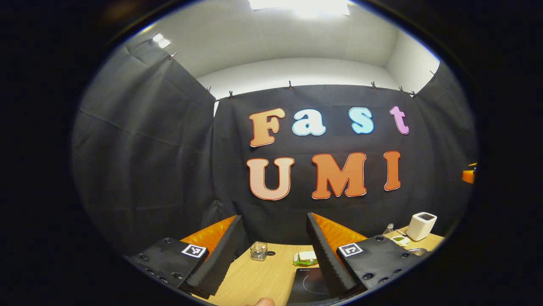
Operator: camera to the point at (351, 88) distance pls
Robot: 34.4in.
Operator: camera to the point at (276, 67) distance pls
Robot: 62.2in.
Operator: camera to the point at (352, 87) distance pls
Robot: 34.4in.
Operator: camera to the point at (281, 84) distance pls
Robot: 42.7in.
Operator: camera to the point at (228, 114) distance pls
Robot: 42.4in.
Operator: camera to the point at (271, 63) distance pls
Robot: 64.6in.
